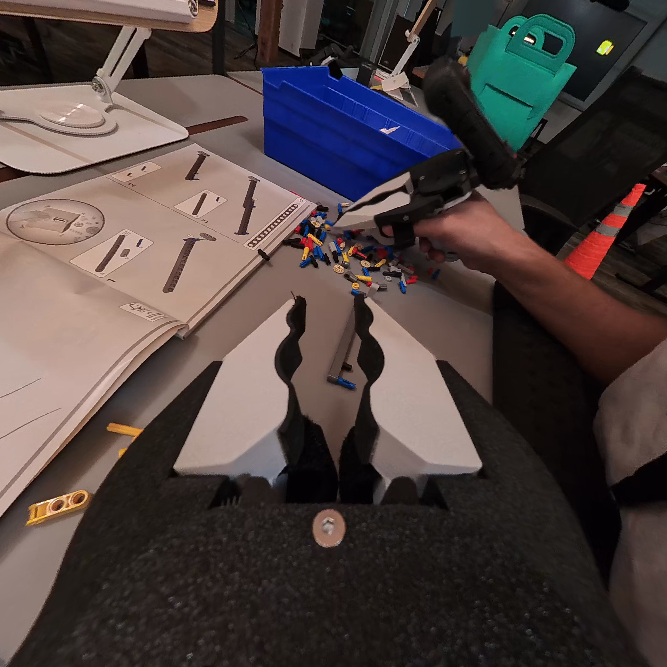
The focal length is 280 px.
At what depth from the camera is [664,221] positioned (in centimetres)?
293.9

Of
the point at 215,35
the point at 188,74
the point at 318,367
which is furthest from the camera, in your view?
the point at 188,74

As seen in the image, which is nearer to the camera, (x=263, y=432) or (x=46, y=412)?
(x=263, y=432)

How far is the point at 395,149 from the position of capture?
0.363 meters

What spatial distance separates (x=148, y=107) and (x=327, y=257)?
1.278 feet

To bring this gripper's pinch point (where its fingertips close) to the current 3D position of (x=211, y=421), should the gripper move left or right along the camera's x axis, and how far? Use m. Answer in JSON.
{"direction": "left", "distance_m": 0.032}

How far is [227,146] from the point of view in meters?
0.427

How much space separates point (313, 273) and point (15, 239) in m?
0.241

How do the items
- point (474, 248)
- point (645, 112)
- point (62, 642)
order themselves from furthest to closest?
point (645, 112), point (474, 248), point (62, 642)

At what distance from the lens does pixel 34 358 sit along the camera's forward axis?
0.162 meters

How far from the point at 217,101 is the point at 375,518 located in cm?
69.7

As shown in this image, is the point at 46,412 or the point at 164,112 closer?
the point at 46,412

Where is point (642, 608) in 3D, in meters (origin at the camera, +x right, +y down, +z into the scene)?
(0.185, 0.165, 0.168)

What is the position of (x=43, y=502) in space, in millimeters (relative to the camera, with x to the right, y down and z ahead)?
(-144, 84, 139)

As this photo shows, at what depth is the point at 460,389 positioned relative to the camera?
0.276 feet

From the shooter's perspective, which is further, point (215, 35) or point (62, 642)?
point (215, 35)

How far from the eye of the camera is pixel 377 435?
2.79 inches

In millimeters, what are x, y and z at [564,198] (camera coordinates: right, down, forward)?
(789, -460, 955)

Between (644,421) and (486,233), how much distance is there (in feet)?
0.680

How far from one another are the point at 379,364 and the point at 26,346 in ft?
0.688

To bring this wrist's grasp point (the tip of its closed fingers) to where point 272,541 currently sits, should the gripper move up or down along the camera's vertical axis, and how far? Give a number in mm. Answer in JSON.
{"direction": "down", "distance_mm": 50}

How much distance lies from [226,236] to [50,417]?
0.702ft

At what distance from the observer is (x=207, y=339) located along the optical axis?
0.223m

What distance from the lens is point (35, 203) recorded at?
0.809ft

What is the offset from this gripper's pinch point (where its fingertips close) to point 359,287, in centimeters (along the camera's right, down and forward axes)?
(2.9, -3.7, 16.4)

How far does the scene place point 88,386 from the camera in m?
0.157

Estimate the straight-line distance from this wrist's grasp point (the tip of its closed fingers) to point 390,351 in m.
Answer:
0.061
